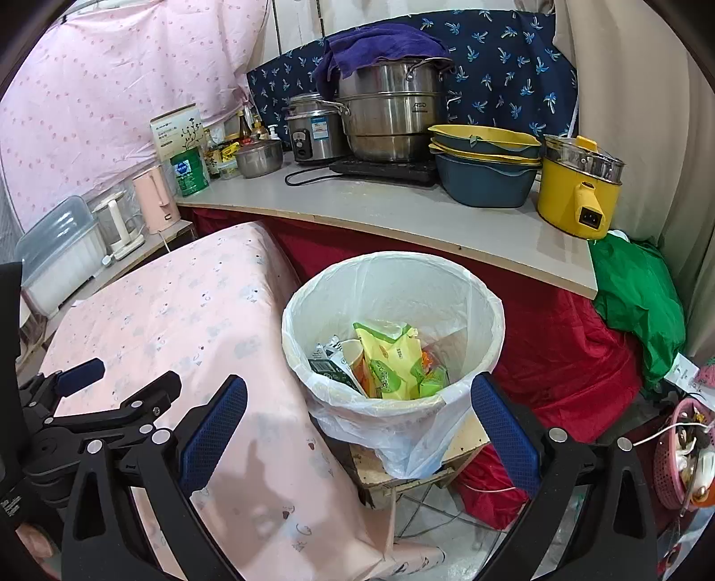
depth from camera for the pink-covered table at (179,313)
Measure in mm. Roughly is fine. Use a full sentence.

From the look of it, the pink-covered table at (179,313) is 370 mm from the camera.

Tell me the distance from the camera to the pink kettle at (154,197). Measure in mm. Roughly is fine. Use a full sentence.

The distance from the camera to the pink kettle at (154,197) is 735 mm.

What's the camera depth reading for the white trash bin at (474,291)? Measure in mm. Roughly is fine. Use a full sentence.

Measured from the camera, the white trash bin at (474,291) is 326 mm away.

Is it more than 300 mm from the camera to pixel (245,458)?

No.

